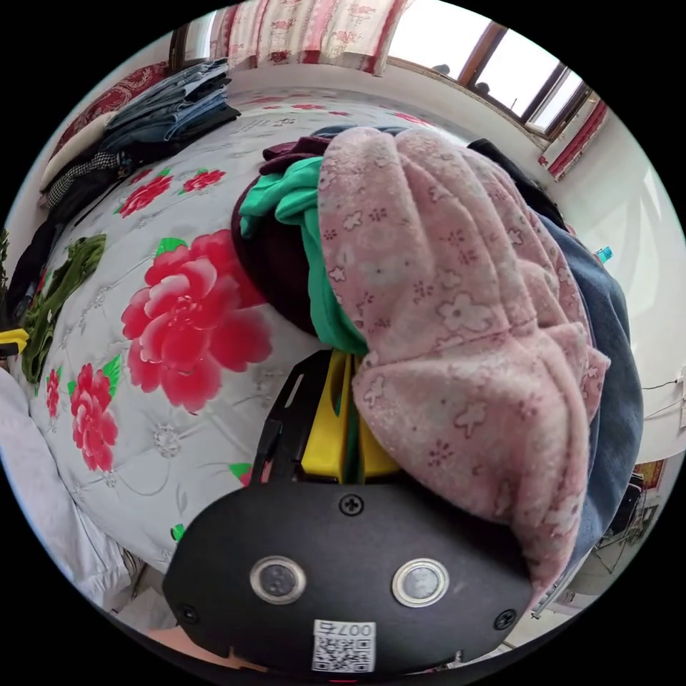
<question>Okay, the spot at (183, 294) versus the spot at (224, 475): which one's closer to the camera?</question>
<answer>The spot at (224, 475)</answer>
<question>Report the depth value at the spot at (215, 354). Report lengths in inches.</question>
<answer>Roughly 6.9 inches</answer>
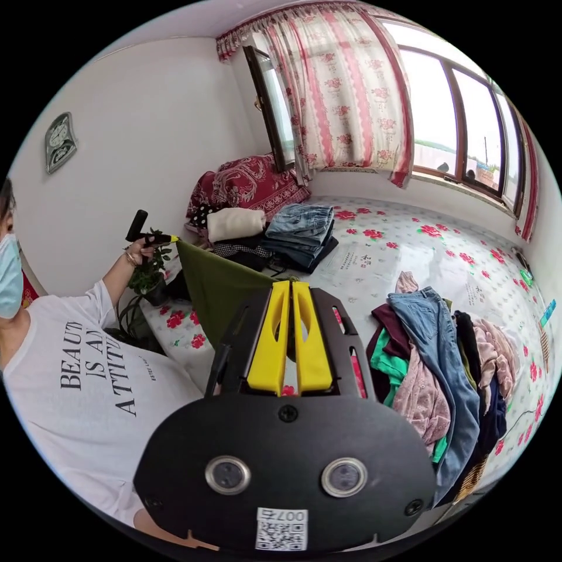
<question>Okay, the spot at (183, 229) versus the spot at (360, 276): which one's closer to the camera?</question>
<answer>The spot at (360, 276)</answer>
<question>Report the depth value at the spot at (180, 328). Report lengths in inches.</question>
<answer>Roughly 34.7 inches</answer>
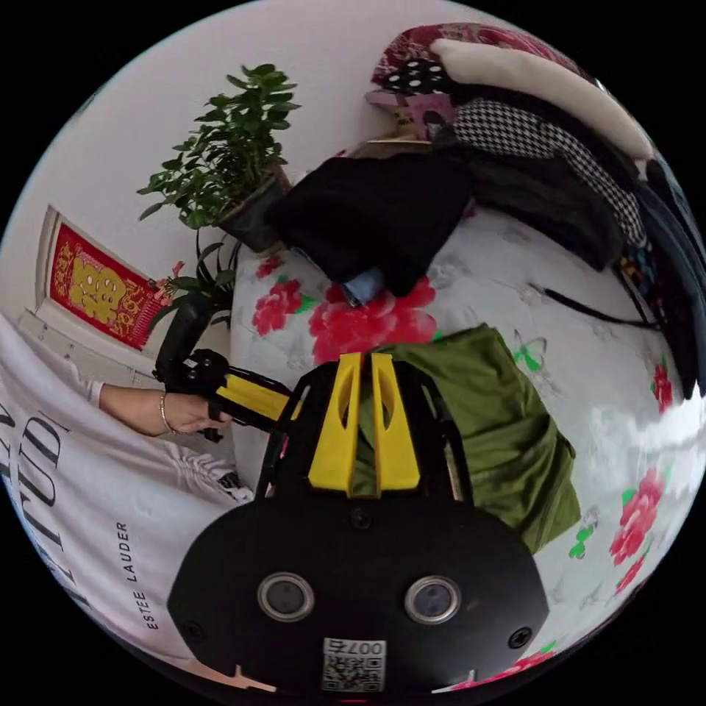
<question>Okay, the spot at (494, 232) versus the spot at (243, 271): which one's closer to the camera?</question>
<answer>The spot at (494, 232)</answer>
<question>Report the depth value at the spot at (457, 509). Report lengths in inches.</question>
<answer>Roughly 1.7 inches</answer>
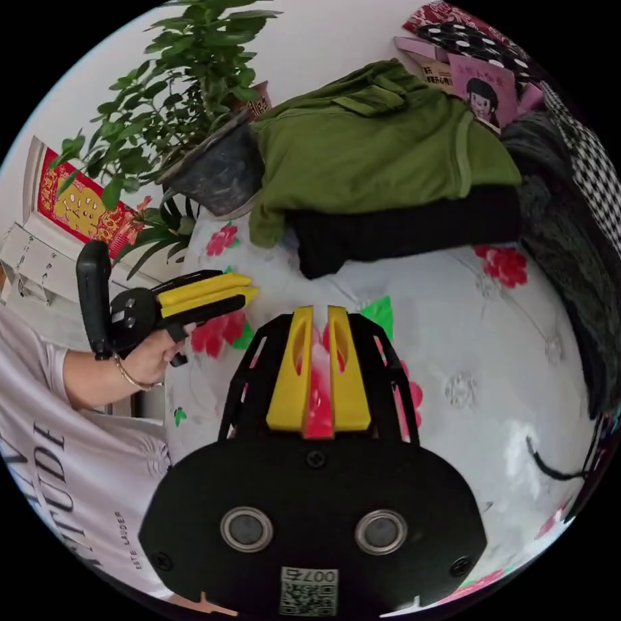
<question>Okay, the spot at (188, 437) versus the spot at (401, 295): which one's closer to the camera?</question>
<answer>The spot at (401, 295)</answer>
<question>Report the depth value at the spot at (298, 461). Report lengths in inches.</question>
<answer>Roughly 1.7 inches</answer>
